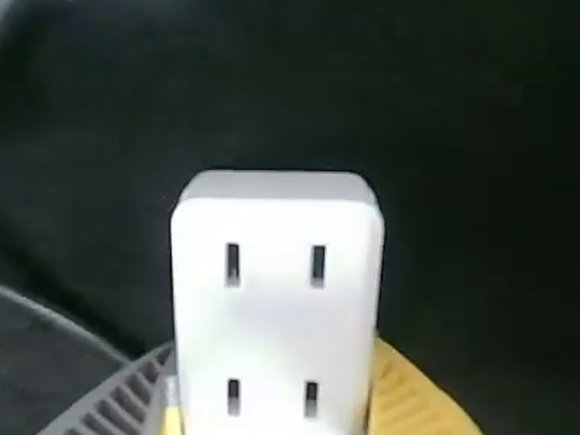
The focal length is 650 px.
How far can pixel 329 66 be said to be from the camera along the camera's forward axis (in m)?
0.107

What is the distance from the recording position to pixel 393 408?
10.4 cm

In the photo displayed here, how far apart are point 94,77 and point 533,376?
98 millimetres

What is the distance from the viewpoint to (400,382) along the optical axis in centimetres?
10.9

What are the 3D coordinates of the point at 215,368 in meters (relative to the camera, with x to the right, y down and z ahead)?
(-0.012, 0.025, 0.105)

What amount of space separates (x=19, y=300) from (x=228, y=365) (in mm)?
45

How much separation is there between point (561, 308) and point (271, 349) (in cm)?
5.6

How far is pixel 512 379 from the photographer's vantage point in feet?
0.423

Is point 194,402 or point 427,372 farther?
point 427,372

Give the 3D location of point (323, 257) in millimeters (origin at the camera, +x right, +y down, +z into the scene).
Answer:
(5, 6, 99)

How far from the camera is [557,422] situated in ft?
0.435

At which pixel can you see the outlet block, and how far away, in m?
(274, 313), 0.101 m

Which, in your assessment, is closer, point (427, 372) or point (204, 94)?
point (204, 94)

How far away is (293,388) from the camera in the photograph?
0.346ft

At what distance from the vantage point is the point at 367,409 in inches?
4.30

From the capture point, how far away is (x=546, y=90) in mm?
109
